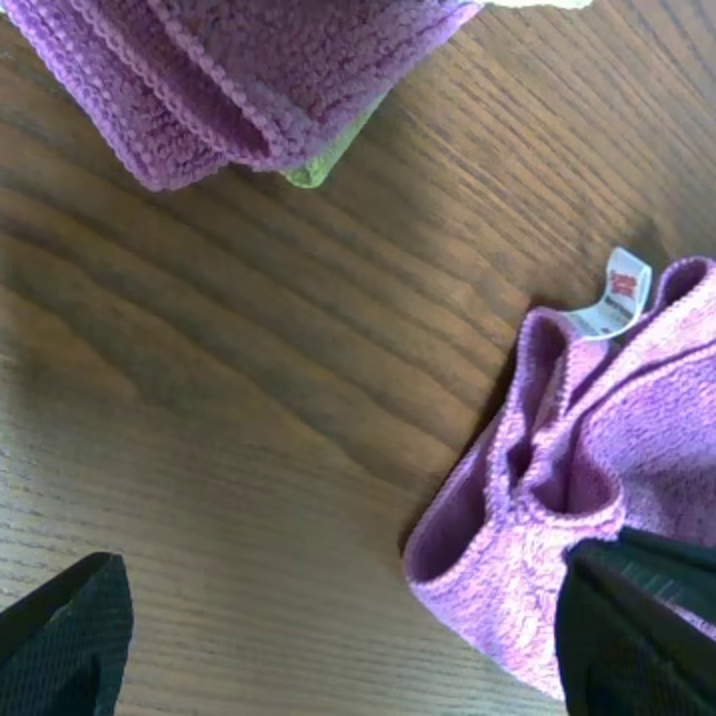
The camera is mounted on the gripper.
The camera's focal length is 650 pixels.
Input: To back off from the white tag at <609, 317>, should the gripper slide right or left?
Output: left
Input: To be placed on the cloth at <633, 439>, does the white tag at <609, 317> have to go down or up in the frame?
Output: down
Input: Would you say the cloth at <633, 439> sits to the right of the claw? True or false?
Output: true
Input: In the direction the gripper is pointing, would moving 31 cm take the fingertips beyond the white tag at <609, 317>? True or false?
Output: true
